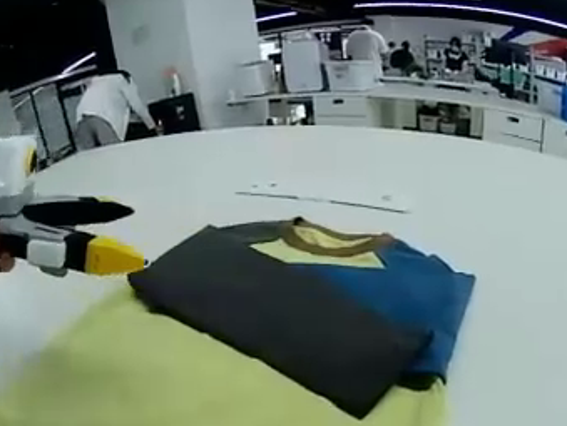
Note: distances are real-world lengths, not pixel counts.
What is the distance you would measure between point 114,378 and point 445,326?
10.94 inches

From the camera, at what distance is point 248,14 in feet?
10.687

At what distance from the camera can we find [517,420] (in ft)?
0.555

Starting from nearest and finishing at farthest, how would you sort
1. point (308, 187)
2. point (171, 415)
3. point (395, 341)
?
point (171, 415) → point (395, 341) → point (308, 187)

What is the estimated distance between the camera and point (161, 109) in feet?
8.962

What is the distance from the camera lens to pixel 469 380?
21.3cm

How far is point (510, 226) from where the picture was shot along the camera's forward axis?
418mm

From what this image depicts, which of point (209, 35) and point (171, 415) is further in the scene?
point (209, 35)

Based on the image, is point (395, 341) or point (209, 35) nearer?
point (395, 341)

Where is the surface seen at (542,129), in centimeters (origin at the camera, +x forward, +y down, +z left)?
(171.7, -62.4, -157.2)

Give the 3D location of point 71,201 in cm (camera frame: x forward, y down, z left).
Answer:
(29.8, -2.1, 20.2)

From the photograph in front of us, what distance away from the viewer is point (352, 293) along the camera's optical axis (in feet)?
1.022

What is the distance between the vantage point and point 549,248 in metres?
0.362

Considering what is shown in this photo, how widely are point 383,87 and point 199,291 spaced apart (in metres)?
2.627

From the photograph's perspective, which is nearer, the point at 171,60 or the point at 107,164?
the point at 107,164

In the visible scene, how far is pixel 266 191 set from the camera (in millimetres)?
601

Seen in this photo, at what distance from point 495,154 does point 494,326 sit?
61.2cm

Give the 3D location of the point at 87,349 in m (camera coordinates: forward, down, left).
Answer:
(0.279, 0.122, 0.187)

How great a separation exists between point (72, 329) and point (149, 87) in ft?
10.401

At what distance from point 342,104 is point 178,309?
7.473 feet

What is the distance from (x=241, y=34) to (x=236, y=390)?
355.9 centimetres

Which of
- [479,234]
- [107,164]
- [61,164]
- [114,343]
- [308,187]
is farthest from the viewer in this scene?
[61,164]

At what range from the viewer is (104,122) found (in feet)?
6.058
